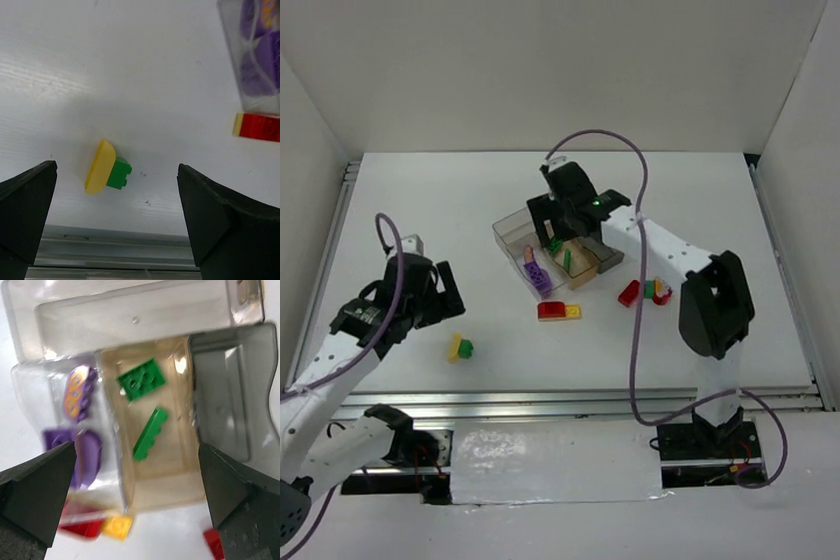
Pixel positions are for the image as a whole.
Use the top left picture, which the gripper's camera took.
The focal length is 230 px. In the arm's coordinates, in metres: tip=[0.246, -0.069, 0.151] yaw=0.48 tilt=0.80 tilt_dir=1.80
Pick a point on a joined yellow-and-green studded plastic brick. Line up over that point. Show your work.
Joined yellow-and-green studded plastic brick: pixel (107, 169)
Spot straight below the gripper: (93, 143)
Gap right in the image ~ 0.012 m
Gap up in the image ~ -0.027 m
Image right, in the arm's axes = (cos(yaw), sin(yaw)) = (cos(0.48), sin(0.48)) = (0.887, 0.462)
Image up, in the arm's axes = (-sin(yaw), cos(yaw)) = (-0.462, 0.887)
Move = gap right * image right + gap up * image up = 0.012 * (0.887, 0.462) + (-0.027) * (-0.462, 0.887) = (0.023, -0.018) m
Goal = tip + move = (0.246, -0.069) + (0.023, -0.018) = (0.269, -0.087) m
Distance to move = sqrt(0.023**2 + (-0.018)**2) = 0.029 m
Lined up to begin with (within 0.02 m)? 0.029 >= 0.02, so no
